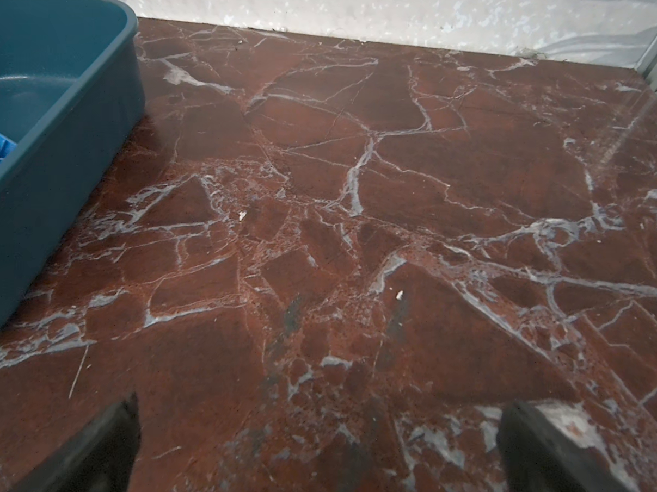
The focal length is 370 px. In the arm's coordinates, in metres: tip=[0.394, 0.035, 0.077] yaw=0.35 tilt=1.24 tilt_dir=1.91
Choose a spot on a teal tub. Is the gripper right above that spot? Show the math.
Teal tub: at (59, 149)
Going straight down, the gripper lands at: (301, 476)
Offset right in the image: about -0.121 m
Offset up in the image: about 0.115 m
Image right, in the arm's axes = (cos(yaw), sin(yaw)) = (cos(0.35), sin(0.35)) = (0.939, 0.343)
Image up, in the arm's axes = (-sin(yaw), cos(yaw)) = (-0.343, 0.939)
Move = offset right * image right + offset up * image up = -0.121 * (0.939, 0.343) + 0.115 * (-0.343, 0.939) = (-0.153, 0.066) m
Target = tip + move = (0.394, 0.035) + (-0.153, 0.066) = (0.241, 0.101) m
Length of the move = sqrt((-0.153)^2 + 0.066^2) = 0.167 m
Lined up (within 0.02 m)? 0.167 >= 0.02, so no
